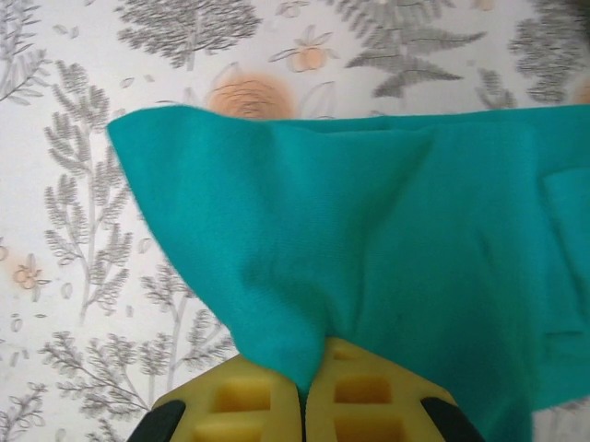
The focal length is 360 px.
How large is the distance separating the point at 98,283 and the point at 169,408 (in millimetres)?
113

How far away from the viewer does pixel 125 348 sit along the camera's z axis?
155 millimetres

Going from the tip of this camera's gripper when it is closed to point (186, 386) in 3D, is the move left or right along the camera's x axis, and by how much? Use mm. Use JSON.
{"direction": "left", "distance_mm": 22}

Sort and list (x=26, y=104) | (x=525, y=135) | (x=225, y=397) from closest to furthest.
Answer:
(x=225, y=397)
(x=26, y=104)
(x=525, y=135)

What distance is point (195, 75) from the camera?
6.39 inches

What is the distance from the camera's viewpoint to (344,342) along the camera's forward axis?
87mm

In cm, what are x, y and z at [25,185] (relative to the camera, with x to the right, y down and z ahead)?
(-11.5, -1.5, 15.0)

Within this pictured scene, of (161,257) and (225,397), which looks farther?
(161,257)

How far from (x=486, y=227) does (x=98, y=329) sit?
7.22 inches

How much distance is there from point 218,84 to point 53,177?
0.082 meters

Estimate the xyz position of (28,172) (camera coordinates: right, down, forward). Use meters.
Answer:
(-0.114, -0.020, 0.150)

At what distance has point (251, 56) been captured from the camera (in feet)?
0.547

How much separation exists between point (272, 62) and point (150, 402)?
0.163 meters

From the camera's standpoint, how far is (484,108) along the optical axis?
0.186 m

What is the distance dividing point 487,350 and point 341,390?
0.434ft

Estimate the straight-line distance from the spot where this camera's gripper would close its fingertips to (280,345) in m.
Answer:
0.022

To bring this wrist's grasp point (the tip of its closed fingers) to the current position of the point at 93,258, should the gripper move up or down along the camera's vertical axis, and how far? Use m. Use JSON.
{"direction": "up", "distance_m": 0.019}

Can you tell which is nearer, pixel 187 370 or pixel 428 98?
pixel 187 370

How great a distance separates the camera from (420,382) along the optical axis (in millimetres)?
68

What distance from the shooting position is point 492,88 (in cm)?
18.7

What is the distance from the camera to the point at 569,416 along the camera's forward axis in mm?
191

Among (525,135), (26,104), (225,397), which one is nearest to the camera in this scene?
(225,397)

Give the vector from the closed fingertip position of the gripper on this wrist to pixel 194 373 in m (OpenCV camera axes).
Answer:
(-0.047, 0.032, 0.066)

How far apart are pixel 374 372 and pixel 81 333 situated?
0.136 m

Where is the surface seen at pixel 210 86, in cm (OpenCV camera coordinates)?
(-4.0, -6.1, 16.3)

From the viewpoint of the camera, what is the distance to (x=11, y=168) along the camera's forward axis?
14.9 cm
